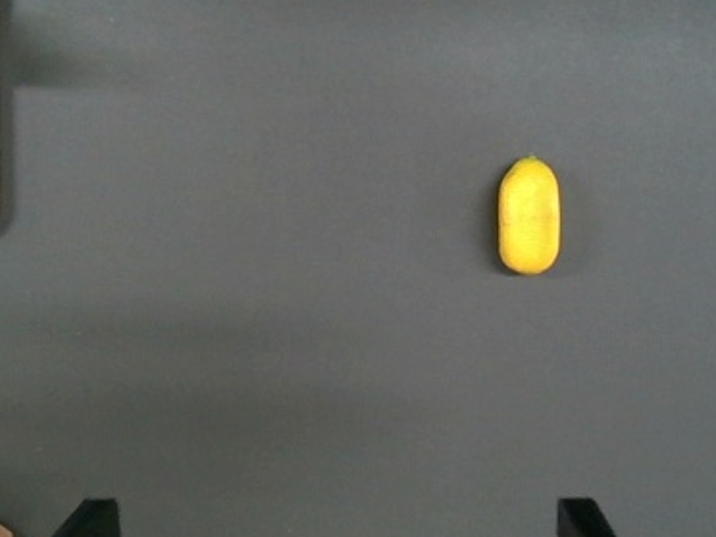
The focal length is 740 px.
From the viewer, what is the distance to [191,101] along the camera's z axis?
58.5 centimetres

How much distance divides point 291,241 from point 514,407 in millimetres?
230

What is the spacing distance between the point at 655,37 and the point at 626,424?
311 millimetres

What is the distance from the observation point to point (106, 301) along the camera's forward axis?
61.9 centimetres

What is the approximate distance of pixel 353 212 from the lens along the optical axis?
0.593 meters

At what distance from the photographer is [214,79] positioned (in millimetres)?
581

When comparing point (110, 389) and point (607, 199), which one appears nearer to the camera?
point (607, 199)

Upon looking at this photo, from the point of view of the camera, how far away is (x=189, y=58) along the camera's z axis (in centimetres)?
57.9

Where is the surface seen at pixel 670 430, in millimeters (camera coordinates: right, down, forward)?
(261, 135, 611)

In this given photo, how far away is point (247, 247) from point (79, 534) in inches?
18.97

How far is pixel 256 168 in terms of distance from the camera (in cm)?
59.1

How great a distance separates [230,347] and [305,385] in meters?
0.070

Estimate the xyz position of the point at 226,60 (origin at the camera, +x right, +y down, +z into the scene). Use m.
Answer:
(-0.102, -0.162, 0.578)

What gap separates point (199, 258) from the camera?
23.92 inches

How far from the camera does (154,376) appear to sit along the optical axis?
629mm

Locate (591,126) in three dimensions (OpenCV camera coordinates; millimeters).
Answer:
(182, -111, 570)

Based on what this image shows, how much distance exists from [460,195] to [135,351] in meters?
0.299

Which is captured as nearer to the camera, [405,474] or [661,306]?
[661,306]

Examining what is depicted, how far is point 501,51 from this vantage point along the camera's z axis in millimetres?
564

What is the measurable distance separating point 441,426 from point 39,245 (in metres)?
0.365
